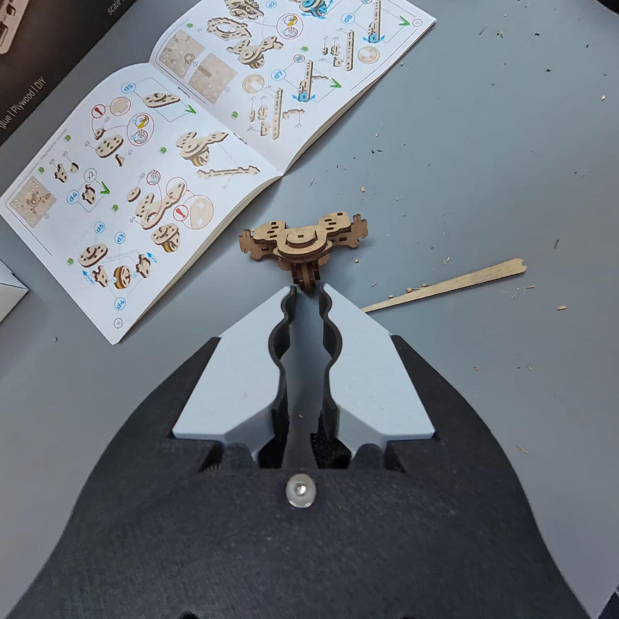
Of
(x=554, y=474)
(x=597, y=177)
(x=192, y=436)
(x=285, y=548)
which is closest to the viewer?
(x=285, y=548)

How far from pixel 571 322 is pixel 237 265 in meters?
0.195

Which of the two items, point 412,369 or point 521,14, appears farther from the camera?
point 521,14

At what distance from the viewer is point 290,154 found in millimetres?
168

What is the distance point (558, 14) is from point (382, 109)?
0.132 m

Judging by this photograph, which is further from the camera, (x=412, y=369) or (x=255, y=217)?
(x=255, y=217)

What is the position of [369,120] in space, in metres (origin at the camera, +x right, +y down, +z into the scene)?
(0.040, -0.126, 0.173)

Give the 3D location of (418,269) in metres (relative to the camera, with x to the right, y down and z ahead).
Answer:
(0.065, -0.024, 0.155)

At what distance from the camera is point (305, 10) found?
0.188 metres

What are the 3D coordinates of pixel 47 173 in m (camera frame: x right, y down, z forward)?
(-0.181, -0.094, 0.179)

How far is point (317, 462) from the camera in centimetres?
14.3

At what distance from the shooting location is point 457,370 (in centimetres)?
14.5

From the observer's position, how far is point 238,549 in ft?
0.141

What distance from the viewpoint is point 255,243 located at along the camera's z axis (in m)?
0.153

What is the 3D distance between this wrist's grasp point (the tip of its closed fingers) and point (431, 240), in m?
0.079

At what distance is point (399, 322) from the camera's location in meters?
0.151

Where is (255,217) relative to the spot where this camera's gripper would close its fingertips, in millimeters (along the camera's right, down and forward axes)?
(-34, -45, 16)

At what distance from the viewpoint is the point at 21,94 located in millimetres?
185

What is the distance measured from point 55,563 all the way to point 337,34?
282mm

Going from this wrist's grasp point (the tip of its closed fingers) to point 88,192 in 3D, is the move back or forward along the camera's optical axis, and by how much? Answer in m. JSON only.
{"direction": "forward", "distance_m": 0.021}

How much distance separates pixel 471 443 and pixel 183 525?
63 millimetres

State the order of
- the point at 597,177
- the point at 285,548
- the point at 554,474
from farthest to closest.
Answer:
the point at 597,177 → the point at 554,474 → the point at 285,548

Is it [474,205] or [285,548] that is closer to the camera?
[285,548]

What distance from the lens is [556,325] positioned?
0.144m

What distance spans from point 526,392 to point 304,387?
4.73 inches

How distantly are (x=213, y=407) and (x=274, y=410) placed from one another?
0.054 ft

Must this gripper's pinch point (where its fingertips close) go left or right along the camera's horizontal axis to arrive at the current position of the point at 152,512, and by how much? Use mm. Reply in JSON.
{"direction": "left", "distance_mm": 28}
